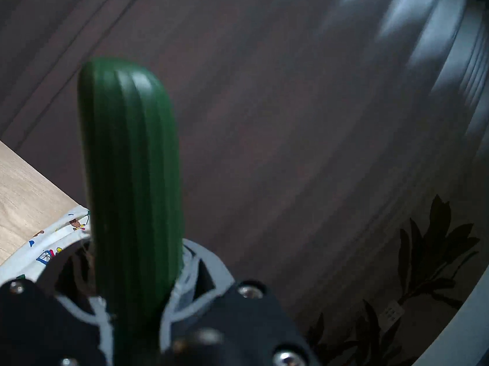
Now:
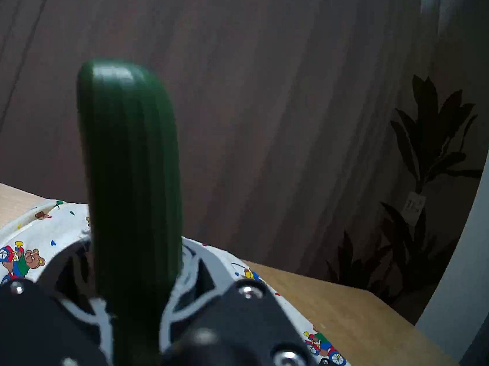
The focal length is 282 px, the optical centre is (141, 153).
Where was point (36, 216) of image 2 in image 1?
[70, 222]
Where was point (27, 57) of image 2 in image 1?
[93, 55]
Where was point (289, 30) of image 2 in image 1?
[339, 112]
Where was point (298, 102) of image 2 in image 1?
[323, 181]
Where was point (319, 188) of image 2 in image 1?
[314, 266]
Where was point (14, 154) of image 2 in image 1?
[50, 137]
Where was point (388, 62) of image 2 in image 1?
[418, 172]
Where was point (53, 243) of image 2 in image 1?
hidden
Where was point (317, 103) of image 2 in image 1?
[340, 188]
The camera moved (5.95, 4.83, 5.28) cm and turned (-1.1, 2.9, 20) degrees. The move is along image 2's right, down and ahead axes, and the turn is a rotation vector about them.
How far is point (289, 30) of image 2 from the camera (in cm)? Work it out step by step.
Same point in image 1: (339, 112)
Lens distortion: too large to triangulate
Depth ≈ 110.6 cm
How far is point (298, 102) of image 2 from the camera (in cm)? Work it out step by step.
Same point in image 1: (323, 181)
Lens distortion: too large to triangulate
Depth ≈ 114.0 cm
